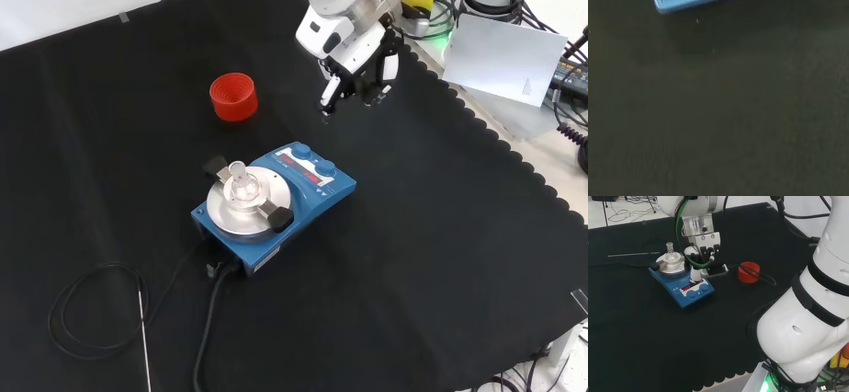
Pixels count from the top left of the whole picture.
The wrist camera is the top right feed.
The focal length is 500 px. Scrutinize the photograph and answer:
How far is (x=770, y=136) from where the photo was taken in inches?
11.09

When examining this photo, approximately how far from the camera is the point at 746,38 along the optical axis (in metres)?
0.299

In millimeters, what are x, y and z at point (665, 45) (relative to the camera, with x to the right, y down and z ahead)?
(-32, -32, 298)

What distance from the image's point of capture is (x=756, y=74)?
0.292m

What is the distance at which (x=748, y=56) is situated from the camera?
296mm

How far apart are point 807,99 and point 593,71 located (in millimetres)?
126

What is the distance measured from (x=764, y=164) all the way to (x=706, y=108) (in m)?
0.045

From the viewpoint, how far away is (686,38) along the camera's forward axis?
0.982 feet

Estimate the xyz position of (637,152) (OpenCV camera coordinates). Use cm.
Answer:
(-4.5, 3.0, 27.9)

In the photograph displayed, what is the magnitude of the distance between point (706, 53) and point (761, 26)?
0.122 feet

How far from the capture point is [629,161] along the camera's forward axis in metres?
0.278

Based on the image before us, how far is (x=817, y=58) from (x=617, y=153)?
12.7cm

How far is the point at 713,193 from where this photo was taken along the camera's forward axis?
272 mm

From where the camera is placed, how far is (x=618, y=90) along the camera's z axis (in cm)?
29.0

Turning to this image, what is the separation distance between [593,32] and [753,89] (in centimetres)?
10.3

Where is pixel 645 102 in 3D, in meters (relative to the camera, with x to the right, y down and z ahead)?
(-0.043, 0.003, 0.288)

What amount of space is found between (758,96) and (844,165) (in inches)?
2.32

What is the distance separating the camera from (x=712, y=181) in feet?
0.899
